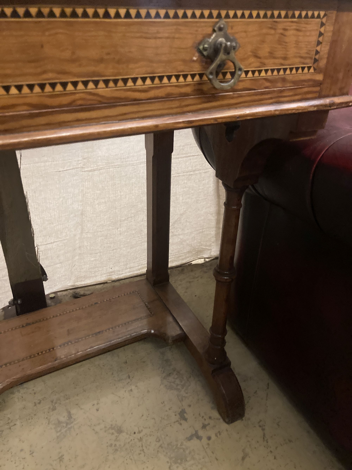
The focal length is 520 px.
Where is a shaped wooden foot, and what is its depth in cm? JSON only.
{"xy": [197, 350], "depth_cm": 113.6}
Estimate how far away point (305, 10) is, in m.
0.719
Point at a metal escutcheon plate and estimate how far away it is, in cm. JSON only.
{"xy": [220, 56], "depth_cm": 67.5}
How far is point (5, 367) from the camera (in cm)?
107.7
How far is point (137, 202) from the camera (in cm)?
141.5
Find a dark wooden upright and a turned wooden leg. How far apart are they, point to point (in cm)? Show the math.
Dark wooden upright: at (159, 204), depth ~ 121.2 cm
Turned wooden leg: at (224, 275), depth ~ 99.7 cm
Gap in the image plane ~ 20.0 cm
Depth gap = 121.2 - 99.7 = 21.5 cm
Straight-line distance = sqrt(gap in the image plane**2 + depth gap**2) = sqrt(20.0**2 + 21.5**2) = 29.4 cm
